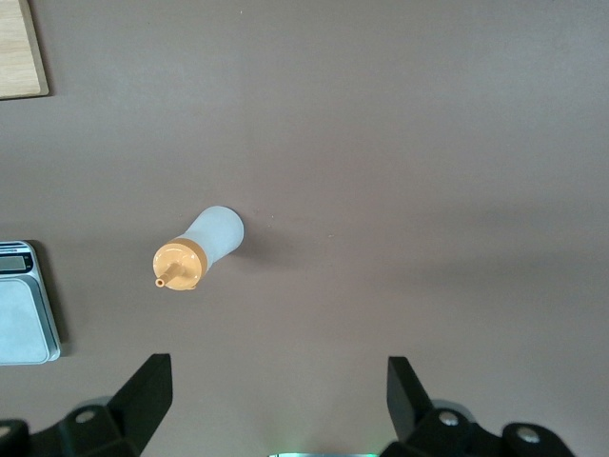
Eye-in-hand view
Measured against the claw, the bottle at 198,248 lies left.
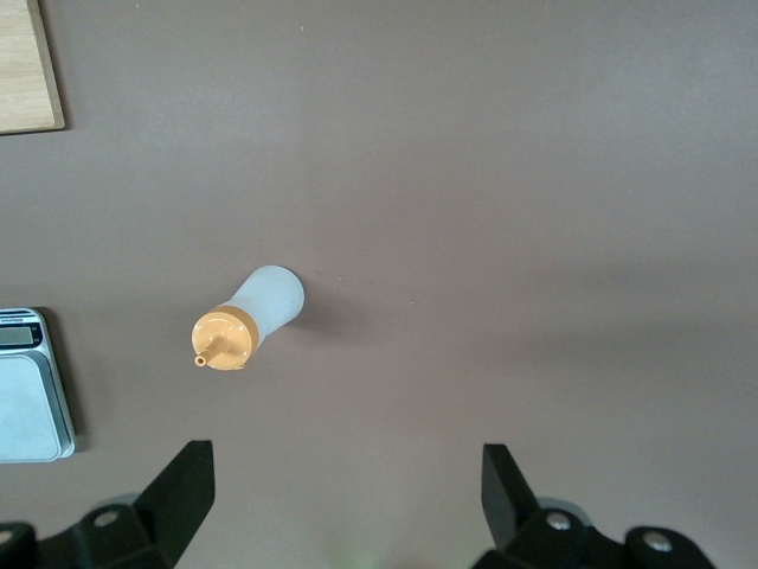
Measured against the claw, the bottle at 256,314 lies left.
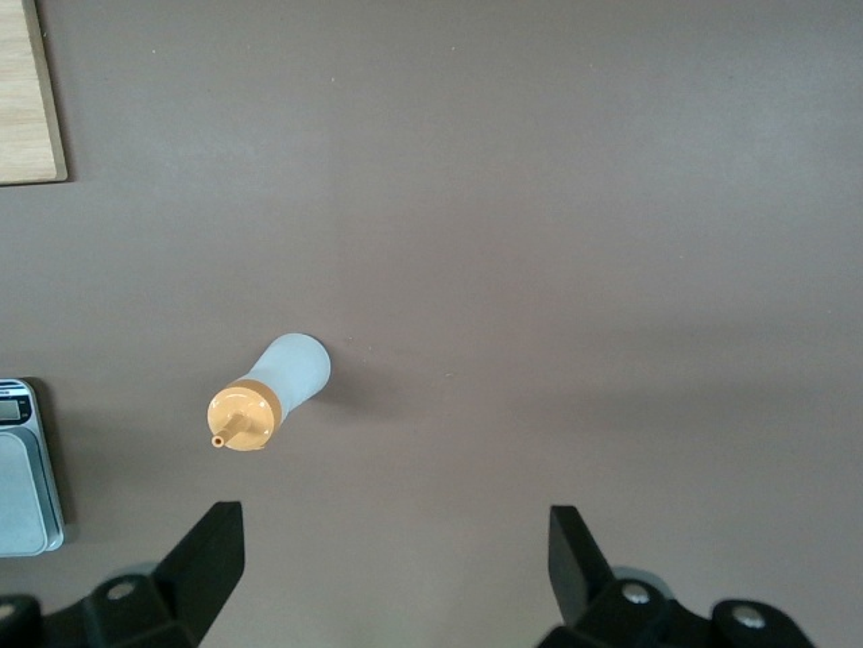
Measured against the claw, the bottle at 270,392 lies left.
